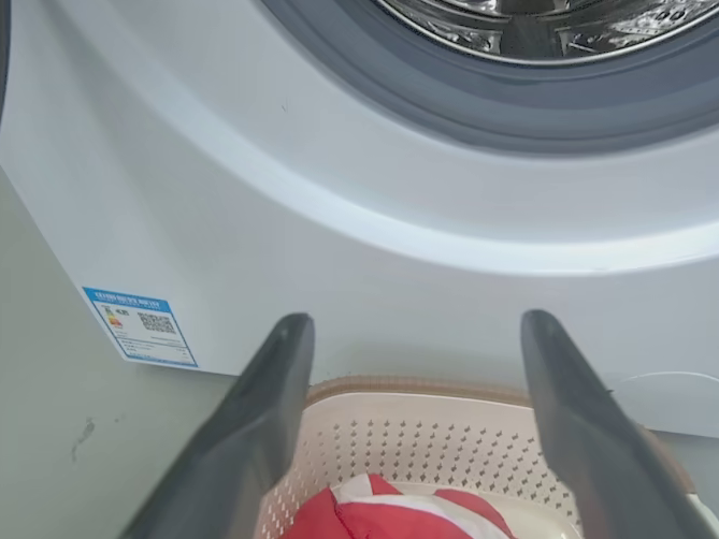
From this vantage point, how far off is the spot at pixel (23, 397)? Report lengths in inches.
I'd say 21.7 in.
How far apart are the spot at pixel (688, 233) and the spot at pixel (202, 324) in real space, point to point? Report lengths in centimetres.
The distance is about 37.7 cm.
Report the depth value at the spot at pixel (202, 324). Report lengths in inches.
About 18.4 in from the camera.
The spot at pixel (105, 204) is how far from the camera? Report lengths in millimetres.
About 371 mm from the camera.
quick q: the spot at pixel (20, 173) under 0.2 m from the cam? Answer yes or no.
No
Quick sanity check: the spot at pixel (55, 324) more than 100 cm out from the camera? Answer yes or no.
No
